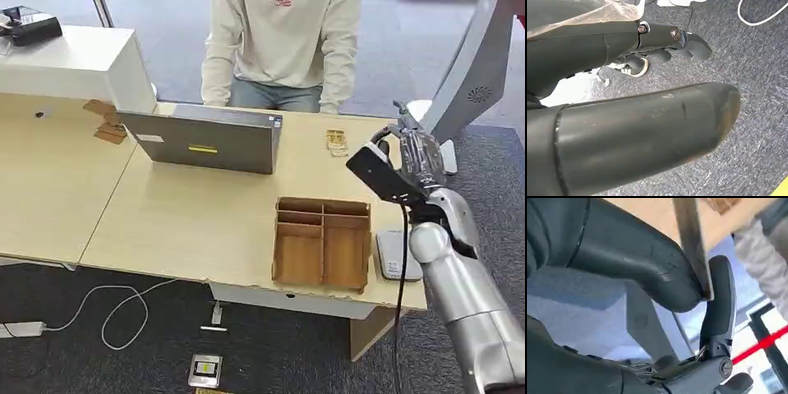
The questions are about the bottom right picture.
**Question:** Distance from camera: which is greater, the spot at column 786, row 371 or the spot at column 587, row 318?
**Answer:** I think the spot at column 786, row 371.

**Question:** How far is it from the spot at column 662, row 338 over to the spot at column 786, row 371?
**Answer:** It comes to 2.45 m.

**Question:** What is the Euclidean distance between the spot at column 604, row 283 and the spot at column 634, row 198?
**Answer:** Close to 1.44 m.

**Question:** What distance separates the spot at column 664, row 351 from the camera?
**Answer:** The depth is 1.26 m.

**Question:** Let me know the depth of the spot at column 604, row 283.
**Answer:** 1.86 m, roughly.

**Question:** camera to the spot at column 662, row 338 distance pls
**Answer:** It's roughly 1.28 m from the lens.

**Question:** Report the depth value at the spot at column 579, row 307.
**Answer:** Looks like 1.99 m.

